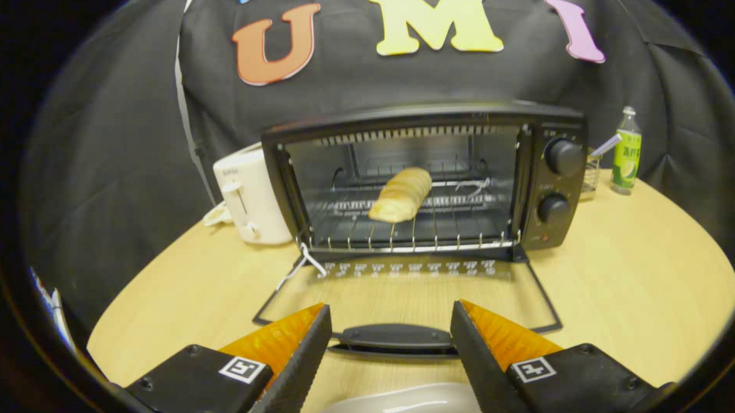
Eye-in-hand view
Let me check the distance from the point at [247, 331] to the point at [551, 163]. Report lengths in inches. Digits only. 14.1
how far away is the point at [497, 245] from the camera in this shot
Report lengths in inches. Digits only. 9.6
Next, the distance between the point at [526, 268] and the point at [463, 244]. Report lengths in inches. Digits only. 3.2
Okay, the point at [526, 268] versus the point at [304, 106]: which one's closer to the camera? point at [526, 268]
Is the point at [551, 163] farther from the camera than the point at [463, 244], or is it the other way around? point at [463, 244]
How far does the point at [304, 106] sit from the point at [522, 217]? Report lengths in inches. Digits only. 25.1
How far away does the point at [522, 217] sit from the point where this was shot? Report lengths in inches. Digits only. 8.9
